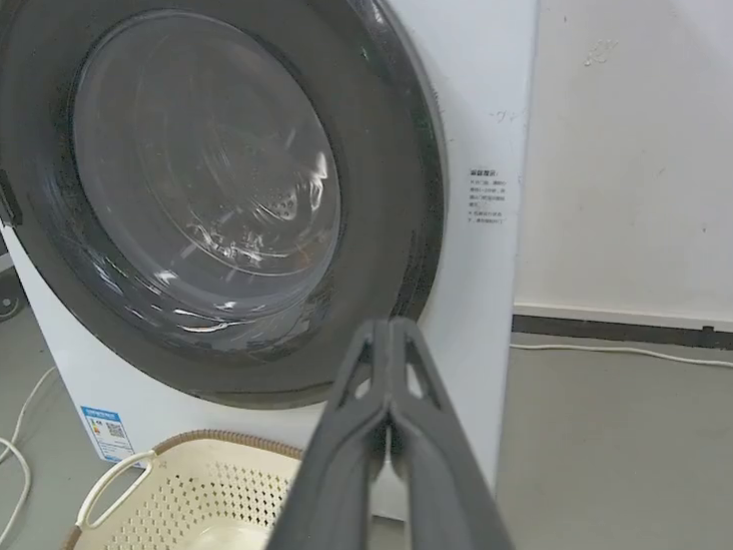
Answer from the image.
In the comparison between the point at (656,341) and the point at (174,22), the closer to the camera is the point at (174,22).
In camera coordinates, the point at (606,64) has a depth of 826mm.
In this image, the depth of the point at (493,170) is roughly 411mm.
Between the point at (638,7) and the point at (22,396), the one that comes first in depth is the point at (638,7).
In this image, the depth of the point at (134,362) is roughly 589mm.
